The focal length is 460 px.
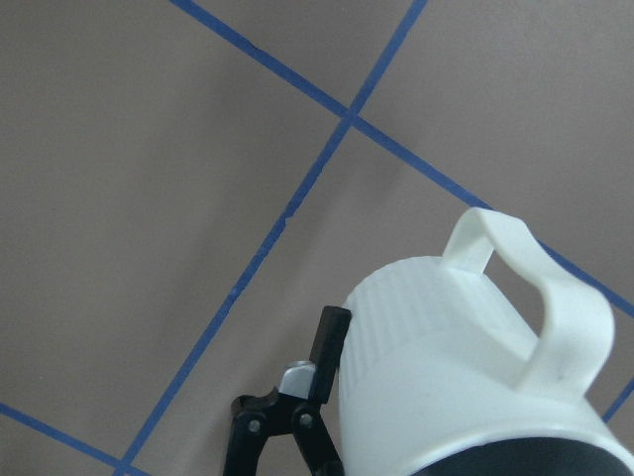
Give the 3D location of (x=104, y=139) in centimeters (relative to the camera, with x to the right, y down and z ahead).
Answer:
(-17.5, -8.3, 37.9)

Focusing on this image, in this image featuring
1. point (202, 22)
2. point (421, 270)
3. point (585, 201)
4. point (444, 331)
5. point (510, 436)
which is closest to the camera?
point (510, 436)

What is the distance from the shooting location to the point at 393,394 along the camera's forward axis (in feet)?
0.454

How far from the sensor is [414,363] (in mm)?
143

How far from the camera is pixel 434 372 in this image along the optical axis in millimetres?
136

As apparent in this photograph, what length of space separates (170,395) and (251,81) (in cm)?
29.2

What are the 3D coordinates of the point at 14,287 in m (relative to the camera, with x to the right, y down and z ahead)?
(-0.264, 0.040, 0.400)

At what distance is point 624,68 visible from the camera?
397 mm

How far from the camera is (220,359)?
0.429 m

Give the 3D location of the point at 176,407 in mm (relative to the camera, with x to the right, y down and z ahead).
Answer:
(-133, 157, 436)

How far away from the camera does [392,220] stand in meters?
0.412

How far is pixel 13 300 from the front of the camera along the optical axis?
40.2cm

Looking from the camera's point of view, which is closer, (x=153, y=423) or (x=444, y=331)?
(x=444, y=331)

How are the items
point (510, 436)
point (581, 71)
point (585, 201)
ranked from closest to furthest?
point (510, 436) < point (581, 71) < point (585, 201)

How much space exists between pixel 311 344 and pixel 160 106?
0.810 feet

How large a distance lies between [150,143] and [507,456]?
0.339 m

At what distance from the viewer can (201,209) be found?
398mm

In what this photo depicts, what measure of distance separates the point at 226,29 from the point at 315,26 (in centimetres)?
7.1

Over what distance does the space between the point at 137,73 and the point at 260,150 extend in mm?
114

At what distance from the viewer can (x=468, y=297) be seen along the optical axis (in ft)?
0.548

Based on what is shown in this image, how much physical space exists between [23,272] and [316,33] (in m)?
0.321

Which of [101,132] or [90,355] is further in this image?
[90,355]
